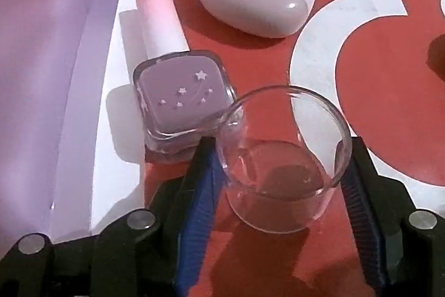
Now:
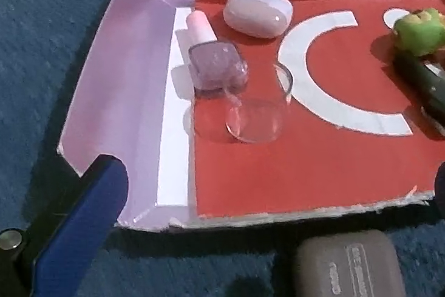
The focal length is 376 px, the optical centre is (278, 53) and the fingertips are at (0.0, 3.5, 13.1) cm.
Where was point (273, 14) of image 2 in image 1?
out of view
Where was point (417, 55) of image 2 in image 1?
out of view
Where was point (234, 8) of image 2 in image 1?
out of view
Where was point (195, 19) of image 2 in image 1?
[151, 1]
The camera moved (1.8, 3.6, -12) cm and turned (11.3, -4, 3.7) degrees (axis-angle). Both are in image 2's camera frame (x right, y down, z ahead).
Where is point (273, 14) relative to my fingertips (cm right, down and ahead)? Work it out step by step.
Same point in image 1: out of view, so can't triangulate
Depth by eye ≈ 28.1 cm
Right of the camera = (x - centre x) * depth / focal length = (273 - 278) * 28.1 / 376 = -0.4 cm
Down from the camera = (y - centre y) * depth / focal length = (14 - 53) * 28.1 / 376 = -2.9 cm
Offset = (right, down, depth) - fingertips = (-0.4, -2.9, 28.1) - (0.0, 3.5, 13.1) = (-0.4, -6.4, 15.0) cm
Would closing now pinch that exact spot? no
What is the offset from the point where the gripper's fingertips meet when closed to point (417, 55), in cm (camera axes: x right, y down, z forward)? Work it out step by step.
Same point in image 1: out of view, so can't triangulate
Depth by eye ≈ 27.9 cm
Right of the camera ≈ 10.8 cm
Down from the camera ≈ 0.1 cm
Offset = (right, down, depth) - fingertips = (10.8, 0.1, 27.9) - (0.0, 3.5, 13.1) = (10.8, -3.4, 14.8) cm
Would closing now pinch that exact spot? no
